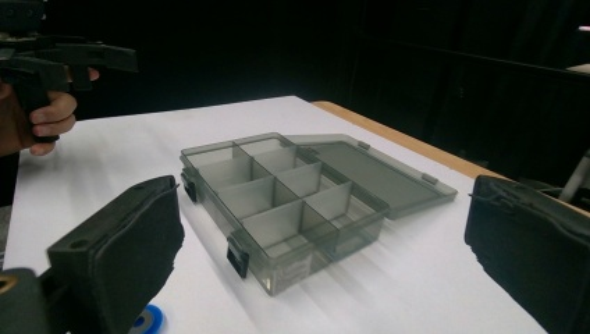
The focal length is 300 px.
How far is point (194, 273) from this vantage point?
0.794 feet

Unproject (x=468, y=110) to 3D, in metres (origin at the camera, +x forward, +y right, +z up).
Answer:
(1.736, 1.008, 0.331)

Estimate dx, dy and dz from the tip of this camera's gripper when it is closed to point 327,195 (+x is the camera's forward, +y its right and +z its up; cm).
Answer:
(17.9, 2.4, -1.8)

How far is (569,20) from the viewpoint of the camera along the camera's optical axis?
1.444m

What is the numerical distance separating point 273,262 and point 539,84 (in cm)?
198.8

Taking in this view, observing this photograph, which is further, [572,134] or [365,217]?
[572,134]

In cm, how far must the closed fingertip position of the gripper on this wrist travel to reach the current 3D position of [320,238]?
12.7

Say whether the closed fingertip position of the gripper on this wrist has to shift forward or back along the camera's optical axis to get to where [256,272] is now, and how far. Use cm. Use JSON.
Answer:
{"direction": "forward", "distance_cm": 11.9}

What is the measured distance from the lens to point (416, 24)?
1.366 meters

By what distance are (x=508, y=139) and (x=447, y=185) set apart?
1784 millimetres

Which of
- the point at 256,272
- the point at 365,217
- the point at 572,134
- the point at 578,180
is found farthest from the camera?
the point at 572,134

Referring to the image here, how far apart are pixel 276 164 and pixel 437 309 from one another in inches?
8.69

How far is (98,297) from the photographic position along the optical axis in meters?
0.056

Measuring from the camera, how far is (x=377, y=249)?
0.929ft

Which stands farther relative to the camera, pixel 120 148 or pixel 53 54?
pixel 120 148

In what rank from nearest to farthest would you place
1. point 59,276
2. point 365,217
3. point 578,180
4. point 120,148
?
point 59,276, point 365,217, point 120,148, point 578,180

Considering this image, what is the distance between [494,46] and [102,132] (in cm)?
174.9

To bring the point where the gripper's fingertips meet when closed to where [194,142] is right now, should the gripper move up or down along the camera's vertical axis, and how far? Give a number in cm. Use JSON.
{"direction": "up", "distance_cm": 4.6}

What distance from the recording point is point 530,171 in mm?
1719

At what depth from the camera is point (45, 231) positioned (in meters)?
0.270

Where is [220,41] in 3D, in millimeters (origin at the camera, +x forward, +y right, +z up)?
(840, -204, 354)

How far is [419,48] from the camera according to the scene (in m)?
1.158

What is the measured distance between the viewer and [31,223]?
27.8cm

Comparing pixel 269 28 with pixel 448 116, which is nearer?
pixel 269 28

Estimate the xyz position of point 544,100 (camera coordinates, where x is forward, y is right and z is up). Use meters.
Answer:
(1.593, 1.335, 0.357)

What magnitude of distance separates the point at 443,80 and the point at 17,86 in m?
1.494

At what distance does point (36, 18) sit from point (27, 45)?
42 mm
